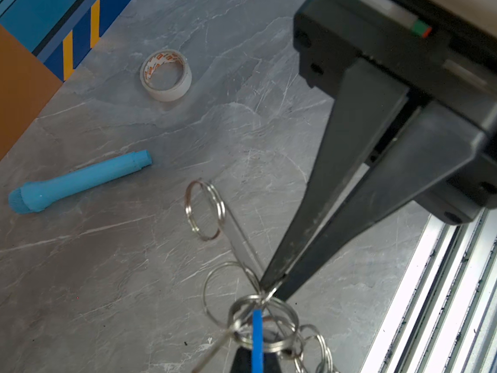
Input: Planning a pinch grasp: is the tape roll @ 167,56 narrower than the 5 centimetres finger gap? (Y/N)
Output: N
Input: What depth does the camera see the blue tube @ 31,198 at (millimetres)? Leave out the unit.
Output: 472
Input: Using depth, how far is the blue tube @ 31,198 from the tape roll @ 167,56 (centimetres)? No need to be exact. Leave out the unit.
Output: 33
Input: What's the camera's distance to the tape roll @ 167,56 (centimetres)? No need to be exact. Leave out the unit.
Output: 56
